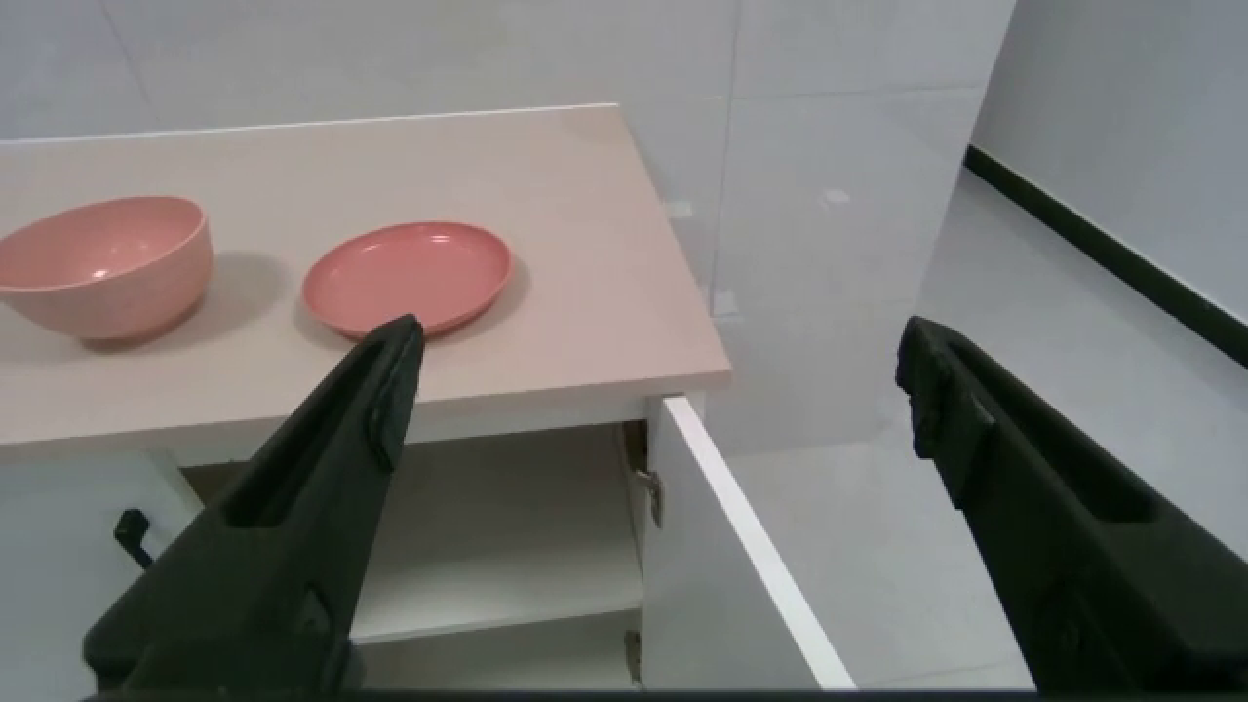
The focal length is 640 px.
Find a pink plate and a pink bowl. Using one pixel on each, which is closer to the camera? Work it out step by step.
Pink plate: at (426, 270), depth: about 55.6 cm
Pink bowl: at (92, 285), depth: about 42.1 cm
Comparison: 42.1 < 55.6
Closer to the camera: pink bowl
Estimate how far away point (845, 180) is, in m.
1.054
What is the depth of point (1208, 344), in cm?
155.2
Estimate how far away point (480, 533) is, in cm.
76.4
